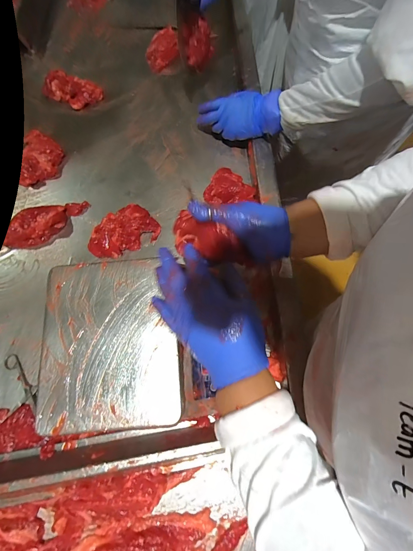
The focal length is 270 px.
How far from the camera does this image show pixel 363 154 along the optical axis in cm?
61.0

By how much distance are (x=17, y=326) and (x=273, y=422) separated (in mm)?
503

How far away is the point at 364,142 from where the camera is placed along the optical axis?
0.575 meters

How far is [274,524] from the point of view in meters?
0.208

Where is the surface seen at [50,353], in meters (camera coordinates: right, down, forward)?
(-0.211, 0.106, 0.369)

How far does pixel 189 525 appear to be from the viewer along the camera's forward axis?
40.1 centimetres

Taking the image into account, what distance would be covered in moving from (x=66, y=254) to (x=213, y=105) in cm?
42.5

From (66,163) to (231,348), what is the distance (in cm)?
59.2

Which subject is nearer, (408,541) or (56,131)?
(408,541)

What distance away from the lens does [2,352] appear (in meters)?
0.502

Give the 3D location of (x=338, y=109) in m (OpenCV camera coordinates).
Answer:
(0.209, -0.262, 0.430)

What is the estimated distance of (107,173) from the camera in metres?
0.609

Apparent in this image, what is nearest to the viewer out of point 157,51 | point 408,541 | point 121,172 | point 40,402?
point 408,541

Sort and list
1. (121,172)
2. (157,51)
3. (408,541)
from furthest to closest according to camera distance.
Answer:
(157,51) > (121,172) > (408,541)

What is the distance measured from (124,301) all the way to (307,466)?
0.931 ft

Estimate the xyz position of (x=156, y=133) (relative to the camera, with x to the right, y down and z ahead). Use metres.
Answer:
(-0.116, -0.332, 0.636)

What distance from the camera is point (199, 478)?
42.6cm

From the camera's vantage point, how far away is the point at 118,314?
0.382 meters

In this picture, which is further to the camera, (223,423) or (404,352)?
(223,423)

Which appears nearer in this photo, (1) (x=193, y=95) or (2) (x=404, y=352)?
(2) (x=404, y=352)

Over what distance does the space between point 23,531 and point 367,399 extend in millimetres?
530

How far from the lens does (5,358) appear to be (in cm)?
49.6

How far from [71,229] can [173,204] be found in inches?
8.68
